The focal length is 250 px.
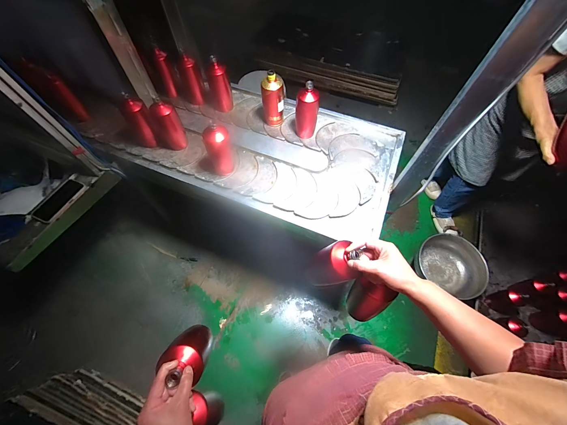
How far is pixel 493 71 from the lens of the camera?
0.47 meters

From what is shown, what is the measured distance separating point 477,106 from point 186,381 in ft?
2.51

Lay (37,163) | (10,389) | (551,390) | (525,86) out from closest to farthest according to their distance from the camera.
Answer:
1. (551,390)
2. (525,86)
3. (37,163)
4. (10,389)

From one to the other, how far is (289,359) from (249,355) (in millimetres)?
201

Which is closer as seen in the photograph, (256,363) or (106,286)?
(256,363)

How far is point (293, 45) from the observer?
2.32 m

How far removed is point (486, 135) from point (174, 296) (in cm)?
170.6

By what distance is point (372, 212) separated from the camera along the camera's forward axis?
2.690ft

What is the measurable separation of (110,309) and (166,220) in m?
0.57

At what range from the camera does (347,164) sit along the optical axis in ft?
3.02

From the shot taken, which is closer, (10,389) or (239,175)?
(239,175)

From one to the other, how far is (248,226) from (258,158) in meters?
0.60

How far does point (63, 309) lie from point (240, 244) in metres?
1.03

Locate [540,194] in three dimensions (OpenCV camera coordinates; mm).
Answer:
(1325, -93, 1292)

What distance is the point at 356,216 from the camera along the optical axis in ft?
2.69

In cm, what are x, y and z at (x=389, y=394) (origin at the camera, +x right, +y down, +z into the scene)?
(9.6, 16.3, 22.5)

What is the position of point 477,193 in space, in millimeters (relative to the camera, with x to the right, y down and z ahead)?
(1197, -116, 1544)

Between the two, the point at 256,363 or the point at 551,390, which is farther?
the point at 256,363

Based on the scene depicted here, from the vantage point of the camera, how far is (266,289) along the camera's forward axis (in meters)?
1.39

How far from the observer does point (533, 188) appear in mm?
1255

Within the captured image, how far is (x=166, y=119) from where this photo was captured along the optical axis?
2.795 feet

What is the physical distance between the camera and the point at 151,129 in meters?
0.93

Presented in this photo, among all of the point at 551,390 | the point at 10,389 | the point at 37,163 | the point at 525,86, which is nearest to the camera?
the point at 551,390
